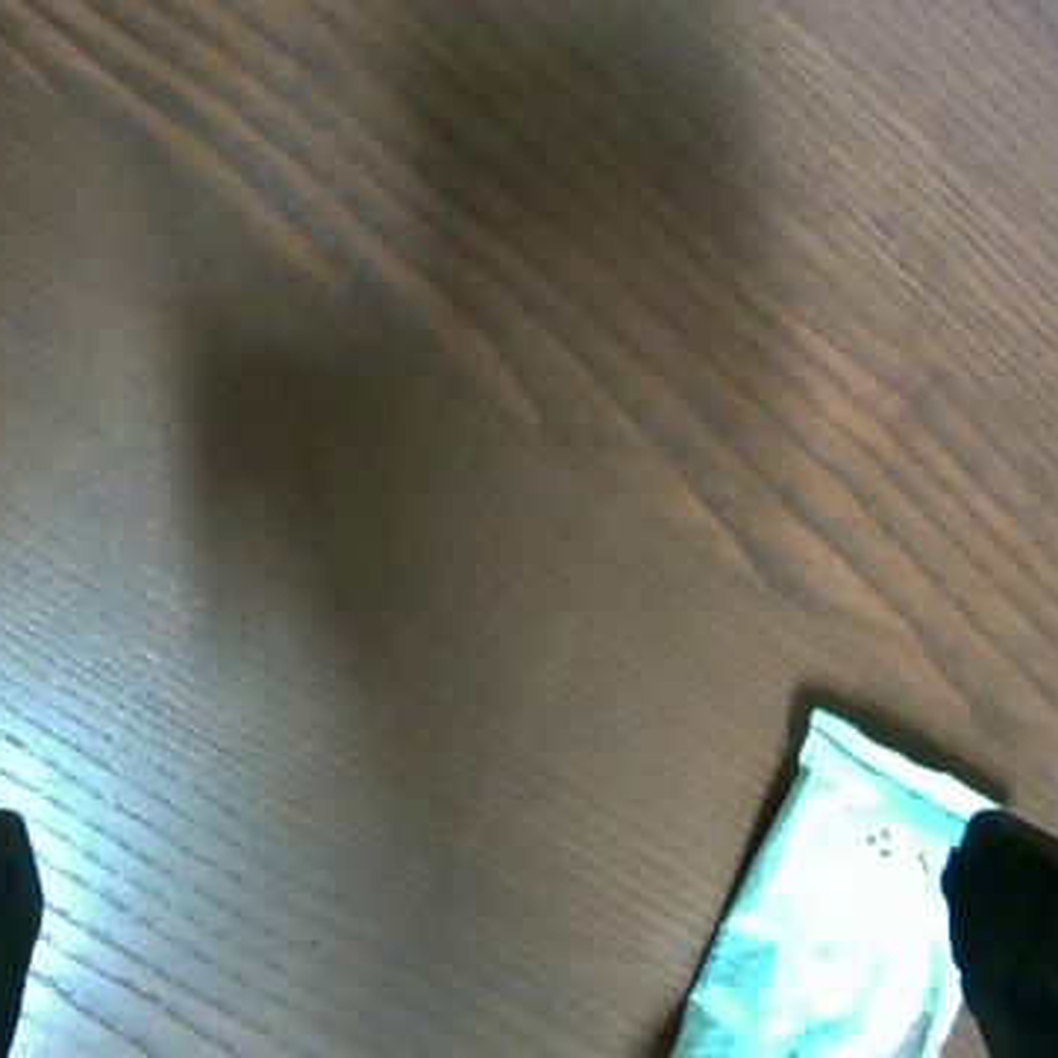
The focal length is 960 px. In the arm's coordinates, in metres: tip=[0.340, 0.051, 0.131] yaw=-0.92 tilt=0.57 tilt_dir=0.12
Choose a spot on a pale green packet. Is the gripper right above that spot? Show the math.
Pale green packet: at (833, 974)
Where the gripper would land: (299, 683)
Offset right in the image ≈ 0.130 m
Offset up in the image ≈ -0.074 m
Image right, in the arm's axes = (cos(yaw), sin(yaw)) = (cos(-0.92), sin(-0.92)) = (0.606, -0.796)
Image up, in the arm's axes = (-sin(yaw), cos(yaw)) = (0.796, 0.606)
Move = offset right × image right + offset up × image up = 0.130 × (0.606, -0.796) + (-0.074) × (0.796, 0.606) = (0.020, -0.148) m
Target = tip + move = (0.340, 0.051) + (0.020, -0.148) = (0.360, -0.097) m
Distance to move = √(0.020² + (-0.148)²) = 0.149 m
Lined up (within 0.02 m)? 0.149 ≥ 0.02, so no
